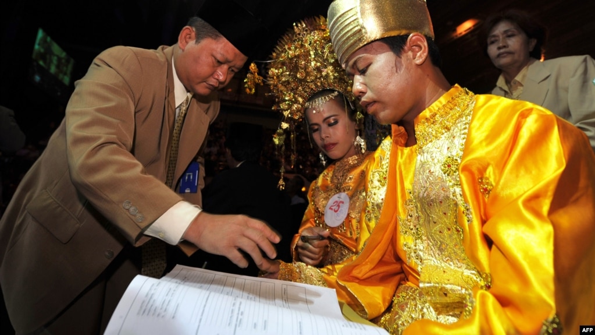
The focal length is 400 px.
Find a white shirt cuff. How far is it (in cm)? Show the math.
Location: (174, 222)
Opposite edges: (153, 236), (197, 205)
Apparent span = √((197 - 153)² + (236 - 205)²) = 54 px
True span ≈ 9.7 cm
Distance = focal length · true span / apparent span = 400 · 9.7 / 54 = 71.9 cm
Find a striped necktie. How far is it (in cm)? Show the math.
Location: (176, 141)
Opposite edges: (167, 185), (186, 96)
Apparent span = √((186 - 167)² + (185 - 96)²) = 91 px
True span ≈ 26.6 cm
Distance = focal length · true span / apparent span = 400 · 26.6 / 91 = 116.9 cm
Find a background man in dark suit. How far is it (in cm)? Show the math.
Location: (246, 197)
Opposite edges: (243, 274), (248, 124)
Apparent span = √((248 - 243)² + (274 - 124)²) = 150 px
True span ≈ 65.8 cm
Distance = focal length · true span / apparent span = 400 · 65.8 / 150 = 175.5 cm
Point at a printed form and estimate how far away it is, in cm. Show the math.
Location: (228, 306)
Opposite edges: (119, 303), (385, 332)
Apparent span = √((385 - 119)² + (332 - 303)²) = 268 px
True span ≈ 38.8 cm
Distance = focal length · true span / apparent span = 400 · 38.8 / 268 = 57.9 cm
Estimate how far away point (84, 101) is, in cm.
84.5
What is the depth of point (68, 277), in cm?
89.7
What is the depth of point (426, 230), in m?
0.827
